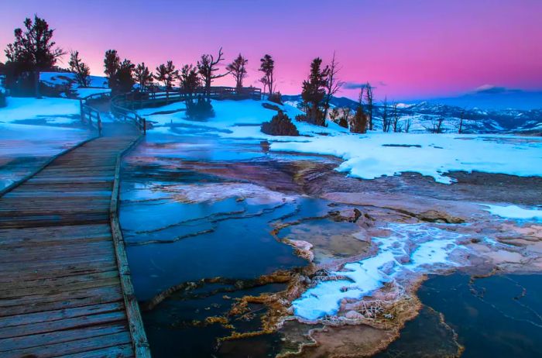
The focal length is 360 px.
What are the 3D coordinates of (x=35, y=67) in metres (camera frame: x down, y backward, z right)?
(-11.95, -38.03, -25.19)

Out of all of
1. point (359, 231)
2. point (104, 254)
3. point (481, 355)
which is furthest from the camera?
point (359, 231)

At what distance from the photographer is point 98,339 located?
264 cm

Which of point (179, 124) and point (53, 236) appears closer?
point (53, 236)

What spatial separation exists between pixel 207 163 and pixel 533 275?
1118cm

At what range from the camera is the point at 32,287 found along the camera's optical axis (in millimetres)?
3357

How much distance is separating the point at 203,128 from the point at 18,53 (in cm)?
2572

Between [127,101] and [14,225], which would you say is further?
[127,101]

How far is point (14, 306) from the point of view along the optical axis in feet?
9.92

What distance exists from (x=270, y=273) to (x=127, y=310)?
2117 mm

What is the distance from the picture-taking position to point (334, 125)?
132 ft

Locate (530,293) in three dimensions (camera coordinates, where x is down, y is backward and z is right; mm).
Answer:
(1373, -4281, 3124)

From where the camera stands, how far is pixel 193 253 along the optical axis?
5.29m

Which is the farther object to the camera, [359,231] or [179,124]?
[179,124]

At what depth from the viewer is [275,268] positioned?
190 inches

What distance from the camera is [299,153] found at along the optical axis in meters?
18.8

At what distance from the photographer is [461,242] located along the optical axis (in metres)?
5.89

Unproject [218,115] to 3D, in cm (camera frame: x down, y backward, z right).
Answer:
(-625, -3525, -517)

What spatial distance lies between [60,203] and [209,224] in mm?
2725

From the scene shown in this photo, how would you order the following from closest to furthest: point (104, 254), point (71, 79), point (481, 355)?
point (481, 355)
point (104, 254)
point (71, 79)

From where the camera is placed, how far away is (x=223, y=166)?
43.8 ft

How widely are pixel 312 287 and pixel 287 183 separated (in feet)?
21.1

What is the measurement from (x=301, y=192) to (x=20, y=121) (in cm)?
2854
